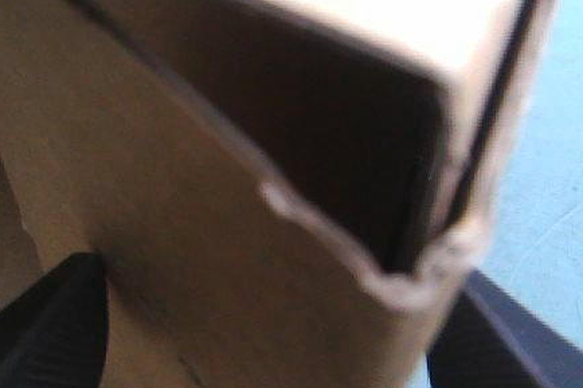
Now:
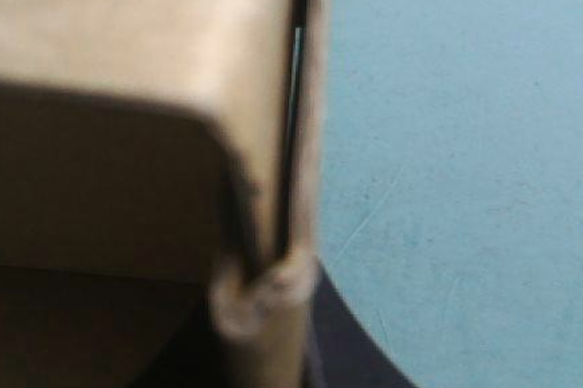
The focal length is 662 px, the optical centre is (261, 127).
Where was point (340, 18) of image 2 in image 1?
[561, 5]
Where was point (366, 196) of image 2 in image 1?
[573, 188]
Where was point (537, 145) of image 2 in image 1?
out of view
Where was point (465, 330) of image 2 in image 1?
out of view
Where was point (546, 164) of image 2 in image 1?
out of view
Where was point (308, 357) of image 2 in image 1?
on the gripper
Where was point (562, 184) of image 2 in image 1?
out of view
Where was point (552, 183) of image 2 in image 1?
out of view
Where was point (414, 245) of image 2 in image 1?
out of view
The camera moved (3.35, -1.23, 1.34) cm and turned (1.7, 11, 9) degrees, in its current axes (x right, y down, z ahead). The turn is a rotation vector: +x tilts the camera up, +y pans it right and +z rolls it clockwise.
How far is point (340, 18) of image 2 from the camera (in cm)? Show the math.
Same point in image 1: (561, 5)
Lens distortion: small
With the camera's turn undone = (561, 5) rotated by (-1.7, -11, -9) degrees = (398, -1)
Shift in x = 398 - 340 = 58 px
Pixels from centre = 398 - 261 = 137 px
Depth = (focal length * move right - pixels from centre * move ahead) / shift = (662 * 3.35 - 137 * 1.34) / 58 = (2217.7 - 183.58) / 58 = 2034.12 / 58 = 35.1 cm
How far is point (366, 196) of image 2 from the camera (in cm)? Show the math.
Same point in image 1: (573, 188)
Lens distortion: small
With the camera's turn undone = (573, 188) rotated by (-1.7, -11, -9) degrees = (436, 166)
Shift in x = 436 - 366 = 70 px
Pixels from centre = 436 - 261 = 175 px
Depth = (focal length * move right - pixels from centre * move ahead) / shift = (662 * 3.35 - 175 * 1.34) / 70 = (2217.7 - 234.5) / 70 = 1983.2 / 70 = 28.3 cm
